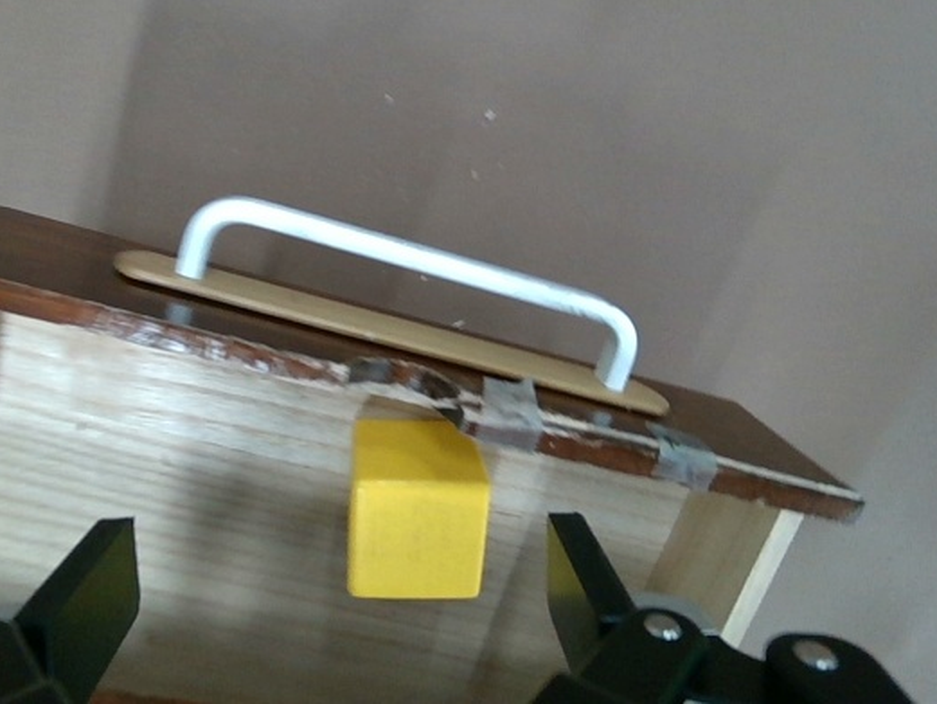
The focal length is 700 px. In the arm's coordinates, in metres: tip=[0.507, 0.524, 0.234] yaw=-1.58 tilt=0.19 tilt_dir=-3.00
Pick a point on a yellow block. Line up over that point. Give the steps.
Yellow block: at (418, 506)
Where the gripper would land: (352, 254)
Offset right in the picture ≈ 0.023 m
Offset up in the picture ≈ -0.044 m
Picture right, in the arm's axes = (cos(yaw), sin(yaw)) = (cos(-1.58), sin(-1.58)) = (-0.009, -1.000)
Picture up, in the arm's axes = (-sin(yaw), cos(yaw)) = (1.000, -0.009)
Move = offset right × picture right + offset up × picture up = 0.023 × (-0.009, -1.000) + (-0.044) × (1.000, -0.009) = (-0.044, -0.023) m
Target = tip + move = (0.507, 0.524) + (-0.044, -0.023) = (0.463, 0.501) m
Length of the move = √((-0.044)² + (-0.023)²) = 0.050 m
Lined up before the move (within 0.02 m)? 0.050 ≥ 0.02, so no
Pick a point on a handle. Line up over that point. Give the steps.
Handle: at (231, 209)
Where the gripper would land: (352, 254)
Offset right in the picture ≈ -0.037 m
Offset up in the picture ≈ 0.059 m
Picture right, in the arm's axes = (cos(yaw), sin(yaw)) = (cos(-1.58), sin(-1.58)) = (-0.009, -1.000)
Picture up, in the arm's axes = (-sin(yaw), cos(yaw)) = (1.000, -0.009)
Move = offset right × picture right + offset up × picture up = -0.037 × (-0.009, -1.000) + 0.059 × (1.000, -0.009) = (0.059, 0.036) m
Target = tip + move = (0.507, 0.524) + (0.059, 0.036) = (0.566, 0.560) m
Length of the move = √(0.059² + 0.036²) = 0.069 m
Lined up before the move (within 0.02 m)? 0.069 ≥ 0.02, so no
